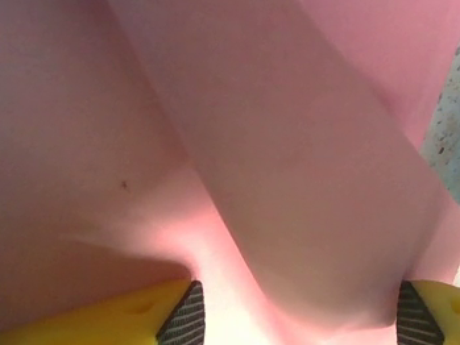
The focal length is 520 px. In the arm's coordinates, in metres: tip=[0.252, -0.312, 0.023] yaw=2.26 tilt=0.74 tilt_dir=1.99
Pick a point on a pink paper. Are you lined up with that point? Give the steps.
Pink paper: pixel (267, 62)
Where the gripper would land if lowered vertically: (274, 279)
Offset right in the picture ≈ 0.003 m
Offset up in the picture ≈ 0.045 m
Picture right, in the arm's axes = (cos(yaw), sin(yaw)) = (cos(2.26), sin(2.26)) = (-0.636, 0.772)
Picture up, in the arm's axes = (-sin(yaw), cos(yaw)) = (-0.772, -0.636)
Move = offset right × picture right + offset up × picture up = 0.003 × (-0.636, 0.772) + 0.045 × (-0.772, -0.636) = (-0.037, -0.026) m
Goal = tip + move = (0.252, -0.312) + (-0.037, -0.026) = (0.215, -0.338) m
Distance to move = √((-0.037)² + (-0.026)²) = 0.045 m
Lined up (within 0.02 m)? 0.045 ≥ 0.02, so no
